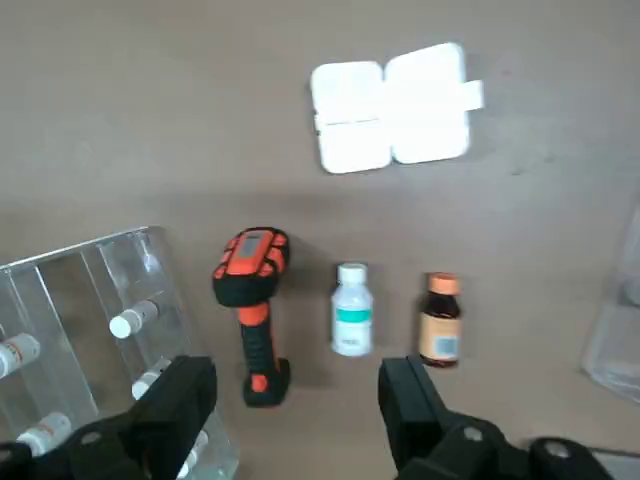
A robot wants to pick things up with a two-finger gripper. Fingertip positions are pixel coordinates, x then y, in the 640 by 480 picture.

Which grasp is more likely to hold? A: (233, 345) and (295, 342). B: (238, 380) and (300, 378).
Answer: A

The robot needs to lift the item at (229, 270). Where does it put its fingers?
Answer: [[236, 322], [282, 316]]

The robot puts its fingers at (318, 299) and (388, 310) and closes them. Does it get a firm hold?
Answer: Yes

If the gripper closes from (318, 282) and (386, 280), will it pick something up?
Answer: Yes

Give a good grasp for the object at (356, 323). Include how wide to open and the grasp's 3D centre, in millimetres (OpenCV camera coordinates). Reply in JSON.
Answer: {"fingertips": [[325, 303], [381, 304]], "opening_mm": 64, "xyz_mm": [35, 70, 450]}

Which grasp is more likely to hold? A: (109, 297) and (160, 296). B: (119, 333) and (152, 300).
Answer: B

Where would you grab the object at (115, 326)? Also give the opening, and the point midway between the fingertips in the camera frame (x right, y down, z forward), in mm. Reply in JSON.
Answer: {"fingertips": [[125, 301], [147, 334]], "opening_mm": 49, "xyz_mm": [-232, 92, 479]}

